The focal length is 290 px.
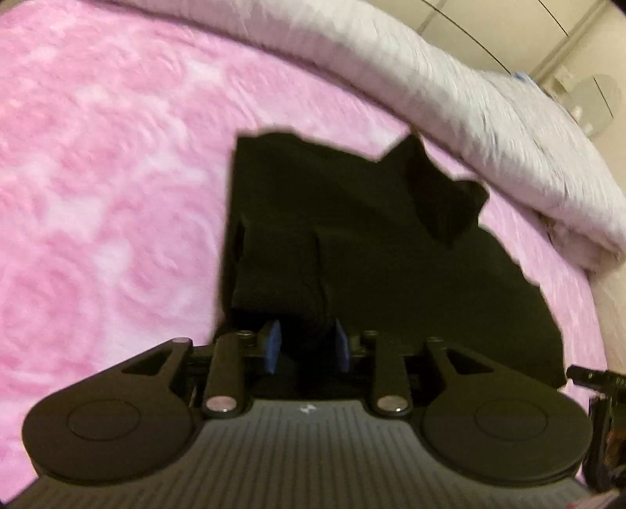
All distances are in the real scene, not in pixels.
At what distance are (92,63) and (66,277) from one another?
304mm

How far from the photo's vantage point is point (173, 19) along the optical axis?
355mm

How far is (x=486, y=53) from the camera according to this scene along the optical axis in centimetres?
126.8

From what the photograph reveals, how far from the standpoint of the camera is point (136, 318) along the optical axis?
0.536 ft

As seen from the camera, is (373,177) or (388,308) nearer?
(388,308)

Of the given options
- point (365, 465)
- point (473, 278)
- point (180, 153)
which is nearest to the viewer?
point (365, 465)

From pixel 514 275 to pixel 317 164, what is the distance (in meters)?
0.320

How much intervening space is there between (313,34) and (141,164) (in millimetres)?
342

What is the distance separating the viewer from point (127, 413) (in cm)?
5.0

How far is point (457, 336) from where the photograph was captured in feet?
0.792

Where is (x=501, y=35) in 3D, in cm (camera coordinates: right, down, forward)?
(119.6, -130.7, 112.3)

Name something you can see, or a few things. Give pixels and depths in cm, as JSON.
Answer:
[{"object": "bed", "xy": [98, 188], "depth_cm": 19.0}]

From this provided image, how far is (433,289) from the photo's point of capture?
25.8cm

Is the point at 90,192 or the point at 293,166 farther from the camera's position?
the point at 293,166

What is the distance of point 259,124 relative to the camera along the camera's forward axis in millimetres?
307

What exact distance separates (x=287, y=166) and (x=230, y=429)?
0.763 ft

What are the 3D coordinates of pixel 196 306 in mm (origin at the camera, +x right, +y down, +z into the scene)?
(-75, 39, 187)

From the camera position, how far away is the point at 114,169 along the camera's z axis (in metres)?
0.204
